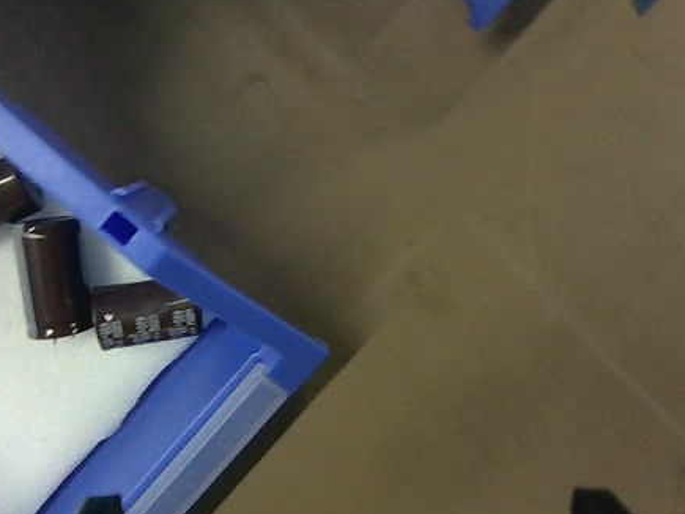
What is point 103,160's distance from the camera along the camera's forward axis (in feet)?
1.181

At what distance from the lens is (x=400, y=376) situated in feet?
1.324

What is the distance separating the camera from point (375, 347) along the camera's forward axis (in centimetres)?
39.9

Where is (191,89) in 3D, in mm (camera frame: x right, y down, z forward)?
(-77, -86, 365)

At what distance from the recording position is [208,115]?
0.369 m

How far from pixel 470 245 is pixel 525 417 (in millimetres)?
103

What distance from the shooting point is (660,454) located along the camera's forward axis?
0.434 meters

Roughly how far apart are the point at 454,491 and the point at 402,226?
153mm

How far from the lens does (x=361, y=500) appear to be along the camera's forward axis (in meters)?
0.410

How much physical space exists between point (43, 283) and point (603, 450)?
0.320 m

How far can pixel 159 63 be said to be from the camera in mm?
361

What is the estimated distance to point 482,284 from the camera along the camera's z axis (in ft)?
1.326

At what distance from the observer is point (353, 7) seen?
1.227 ft

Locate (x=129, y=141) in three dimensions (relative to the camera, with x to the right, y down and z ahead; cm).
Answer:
(-10.8, -5.9, 36.2)

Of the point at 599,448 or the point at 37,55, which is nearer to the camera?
the point at 37,55

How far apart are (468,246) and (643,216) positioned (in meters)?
0.100

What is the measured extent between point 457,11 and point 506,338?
177 mm

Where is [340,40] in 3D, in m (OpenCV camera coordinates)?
(-0.001, -0.112, 0.375)

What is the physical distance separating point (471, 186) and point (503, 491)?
0.174 meters
